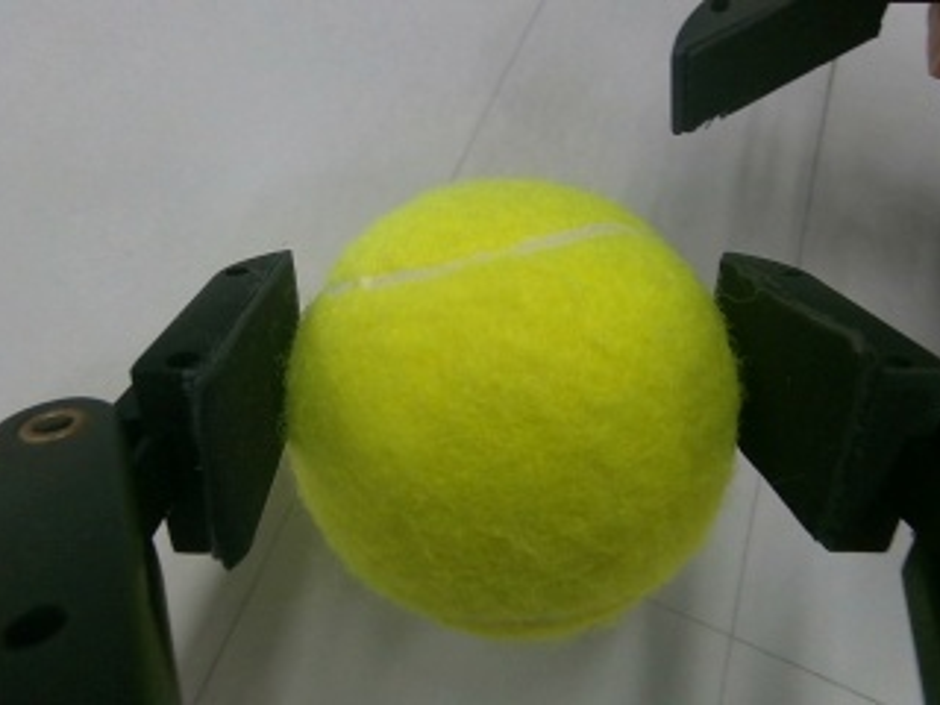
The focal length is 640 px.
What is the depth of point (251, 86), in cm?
14.9
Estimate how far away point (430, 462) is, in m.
0.07
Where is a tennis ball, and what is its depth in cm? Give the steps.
Location: (512, 398)
Edge pixels: (514, 183), (514, 635)
Size in the image = 635 - 183 = 452 px
Actual size: about 5.6 cm
Distance = focal length * actual size / size in the image = 640 * 5.6 / 452 = 7.9 cm
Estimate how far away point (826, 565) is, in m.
0.14
